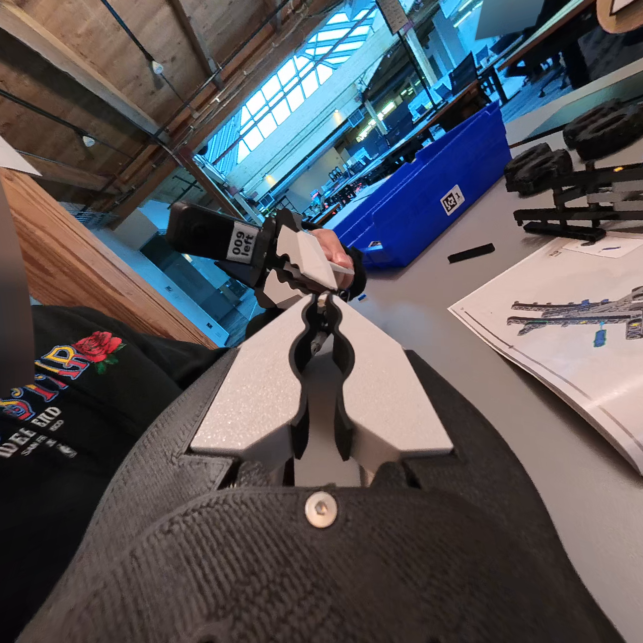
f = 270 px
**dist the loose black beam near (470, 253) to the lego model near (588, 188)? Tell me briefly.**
~11.9 cm

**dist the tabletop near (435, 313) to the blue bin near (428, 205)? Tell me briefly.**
~21.9 cm

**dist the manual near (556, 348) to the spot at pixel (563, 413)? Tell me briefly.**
~3.7 cm

